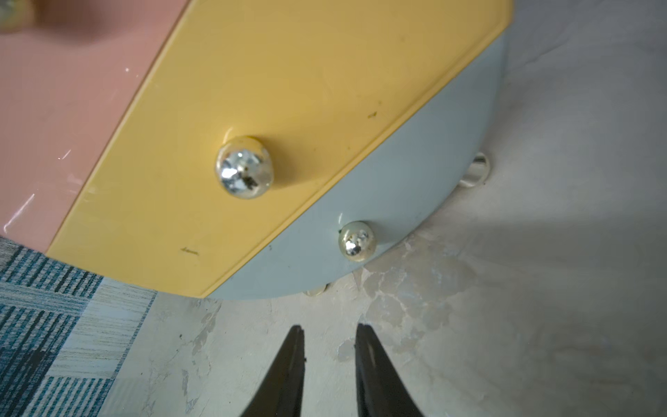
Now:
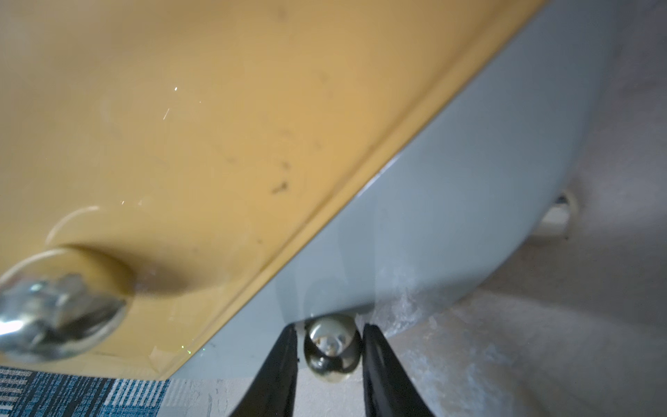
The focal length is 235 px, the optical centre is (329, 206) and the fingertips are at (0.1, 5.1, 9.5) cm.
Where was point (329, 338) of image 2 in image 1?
[357, 234]
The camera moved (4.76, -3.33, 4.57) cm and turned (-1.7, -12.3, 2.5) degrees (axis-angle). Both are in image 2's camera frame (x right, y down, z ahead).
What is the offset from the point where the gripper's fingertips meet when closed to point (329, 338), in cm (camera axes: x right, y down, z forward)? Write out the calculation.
In image 1: (357, 234)
Lens distortion: small
Without the rotation = (357, 234) rotated by (1.7, 12.3, -2.5) degrees = (411, 226)
Parallax in y = 226 − 338 = -112 px
Pixels from centre = 226 − 206 = 20 px
Depth = (focal length × move down − pixels from centre × move ahead) ÷ parallax = (235 × (-3.33) − 20 × 4.57) ÷ (-112) = (-782.55 − 91.4) ÷ (-112) = -873.95 ÷ (-112) = 7.8 cm
Right of the camera ≈ 0.0 cm
Down from the camera ≈ 4.1 cm
Offset = (right, down, depth) − fingertips = (0.0, 4.1, 7.8) − (0.1, 5.1, 9.5) = (-0.1, -1.0, -1.7) cm
If I closed now, would that point be between the fingertips? maybe
